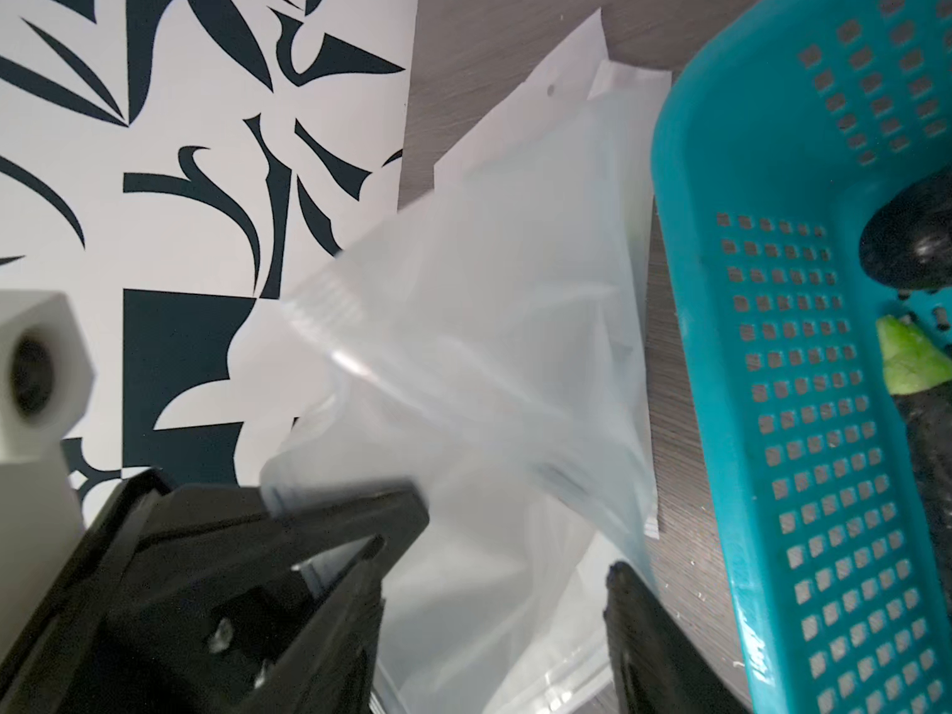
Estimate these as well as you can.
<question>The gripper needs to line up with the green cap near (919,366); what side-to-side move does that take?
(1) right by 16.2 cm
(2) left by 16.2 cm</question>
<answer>(1) right by 16.2 cm</answer>
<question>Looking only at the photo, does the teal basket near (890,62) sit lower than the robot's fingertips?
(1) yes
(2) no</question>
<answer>(2) no</answer>
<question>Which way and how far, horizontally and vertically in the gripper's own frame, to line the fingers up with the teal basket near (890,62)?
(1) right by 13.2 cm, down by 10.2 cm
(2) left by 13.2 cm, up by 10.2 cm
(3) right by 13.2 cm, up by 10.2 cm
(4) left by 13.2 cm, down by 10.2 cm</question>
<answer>(3) right by 13.2 cm, up by 10.2 cm</answer>
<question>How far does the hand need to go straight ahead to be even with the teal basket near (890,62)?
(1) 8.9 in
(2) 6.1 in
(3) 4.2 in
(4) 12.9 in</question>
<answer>(3) 4.2 in</answer>
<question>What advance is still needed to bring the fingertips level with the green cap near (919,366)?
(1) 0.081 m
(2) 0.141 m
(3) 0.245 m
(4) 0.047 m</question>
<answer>(1) 0.081 m</answer>
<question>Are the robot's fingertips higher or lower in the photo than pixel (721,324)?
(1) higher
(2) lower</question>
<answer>(2) lower</answer>
